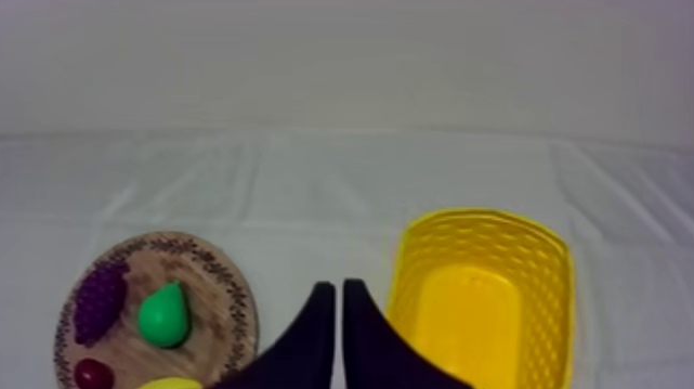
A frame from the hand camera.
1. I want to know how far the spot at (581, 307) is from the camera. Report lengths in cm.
Approximately 44.3 cm.
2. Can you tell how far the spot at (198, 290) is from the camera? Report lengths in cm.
Approximately 49.9 cm.
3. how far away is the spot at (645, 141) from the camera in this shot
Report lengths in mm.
Approximately 587 mm.
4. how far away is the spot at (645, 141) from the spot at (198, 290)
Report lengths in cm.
Approximately 73.7 cm.
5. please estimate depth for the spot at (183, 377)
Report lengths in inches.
Approximately 17.1 in.
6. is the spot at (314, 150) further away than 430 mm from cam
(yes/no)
Yes.
